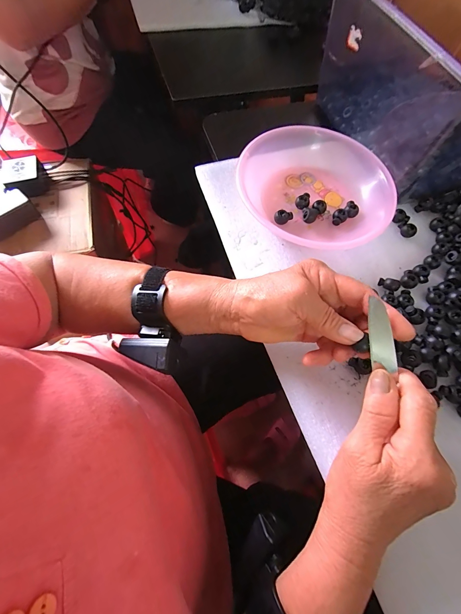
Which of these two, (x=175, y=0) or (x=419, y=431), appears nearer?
(x=419, y=431)

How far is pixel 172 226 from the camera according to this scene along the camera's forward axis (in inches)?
46.66

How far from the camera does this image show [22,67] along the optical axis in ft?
1.846

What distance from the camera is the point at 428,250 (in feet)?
1.142

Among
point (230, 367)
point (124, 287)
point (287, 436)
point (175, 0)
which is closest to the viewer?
point (124, 287)

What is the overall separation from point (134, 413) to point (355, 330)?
0.195 meters

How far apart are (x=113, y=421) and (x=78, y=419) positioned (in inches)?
0.95

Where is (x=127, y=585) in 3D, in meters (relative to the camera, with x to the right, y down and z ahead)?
(-0.061, 0.165, 0.166)

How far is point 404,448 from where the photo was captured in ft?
0.625

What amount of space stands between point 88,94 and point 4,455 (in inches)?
31.55

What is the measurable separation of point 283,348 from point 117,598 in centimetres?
21.8

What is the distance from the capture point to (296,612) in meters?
0.201

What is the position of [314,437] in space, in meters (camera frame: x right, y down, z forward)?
(0.080, 0.124, 0.266)

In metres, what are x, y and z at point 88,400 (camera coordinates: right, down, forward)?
(-0.102, 0.067, 0.201)

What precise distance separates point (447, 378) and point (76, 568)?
34.0 centimetres

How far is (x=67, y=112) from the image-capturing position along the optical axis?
25.68 inches

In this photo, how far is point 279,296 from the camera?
0.750ft

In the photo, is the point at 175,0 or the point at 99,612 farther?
the point at 175,0

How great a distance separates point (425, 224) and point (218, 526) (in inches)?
19.00

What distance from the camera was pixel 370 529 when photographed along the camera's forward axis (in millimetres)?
190

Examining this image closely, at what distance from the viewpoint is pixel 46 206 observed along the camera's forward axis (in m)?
0.665

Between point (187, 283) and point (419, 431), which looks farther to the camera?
point (187, 283)

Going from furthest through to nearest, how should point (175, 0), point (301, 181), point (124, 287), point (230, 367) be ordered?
point (175, 0) > point (230, 367) > point (301, 181) > point (124, 287)
